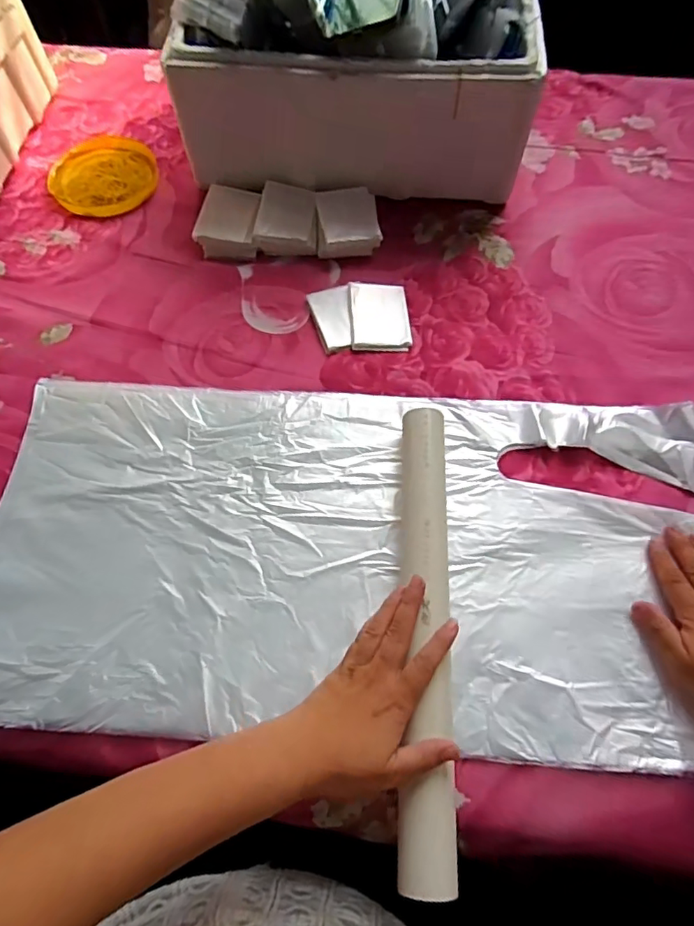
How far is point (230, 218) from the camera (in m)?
0.616
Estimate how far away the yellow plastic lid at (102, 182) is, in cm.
67.9
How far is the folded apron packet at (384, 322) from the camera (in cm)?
57.6
